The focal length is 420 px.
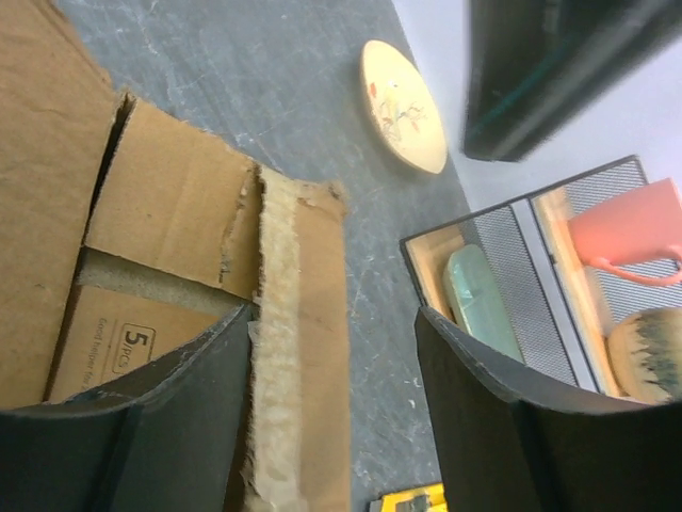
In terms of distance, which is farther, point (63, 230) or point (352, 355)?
point (352, 355)

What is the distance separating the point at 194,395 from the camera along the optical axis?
0.091 m

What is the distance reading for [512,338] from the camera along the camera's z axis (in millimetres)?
589

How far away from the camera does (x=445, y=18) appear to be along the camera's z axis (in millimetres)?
700

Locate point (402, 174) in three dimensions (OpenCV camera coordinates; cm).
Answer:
(8.7, -11.3, 57.2)

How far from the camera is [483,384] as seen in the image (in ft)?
0.268

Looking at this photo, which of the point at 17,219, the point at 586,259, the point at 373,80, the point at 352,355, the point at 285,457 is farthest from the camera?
the point at 373,80

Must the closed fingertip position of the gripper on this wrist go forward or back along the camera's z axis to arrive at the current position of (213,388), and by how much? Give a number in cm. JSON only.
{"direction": "back", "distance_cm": 4.4}

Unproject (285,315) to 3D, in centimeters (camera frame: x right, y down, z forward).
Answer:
(-2.1, 2.2, 16.0)

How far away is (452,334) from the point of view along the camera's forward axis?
0.372ft

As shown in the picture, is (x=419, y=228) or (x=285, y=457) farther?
(x=419, y=228)

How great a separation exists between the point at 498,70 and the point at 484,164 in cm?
63.7

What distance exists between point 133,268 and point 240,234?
43 mm

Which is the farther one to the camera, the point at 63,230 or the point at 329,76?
the point at 329,76

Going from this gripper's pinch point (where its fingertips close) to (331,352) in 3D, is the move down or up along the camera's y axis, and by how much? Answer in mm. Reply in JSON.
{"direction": "down", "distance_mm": 19}

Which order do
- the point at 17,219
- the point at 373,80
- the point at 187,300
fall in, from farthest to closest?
the point at 373,80, the point at 187,300, the point at 17,219

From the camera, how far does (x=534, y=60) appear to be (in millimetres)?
113

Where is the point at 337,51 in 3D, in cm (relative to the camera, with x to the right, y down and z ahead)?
(-0.2, -26.4, 53.4)

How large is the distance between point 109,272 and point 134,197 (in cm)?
2.8

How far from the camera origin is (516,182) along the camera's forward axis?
0.692m

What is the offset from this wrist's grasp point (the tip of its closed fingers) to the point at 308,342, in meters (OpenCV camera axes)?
(-0.010, 0.013, 0.016)

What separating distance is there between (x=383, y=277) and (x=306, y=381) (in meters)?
0.318

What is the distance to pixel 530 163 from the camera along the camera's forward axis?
0.674m

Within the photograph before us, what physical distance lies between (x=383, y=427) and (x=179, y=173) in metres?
0.326

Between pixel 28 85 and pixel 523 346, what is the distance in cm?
74.4

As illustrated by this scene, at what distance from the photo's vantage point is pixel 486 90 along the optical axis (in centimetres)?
12.4

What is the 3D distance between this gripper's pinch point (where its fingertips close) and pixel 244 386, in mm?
38
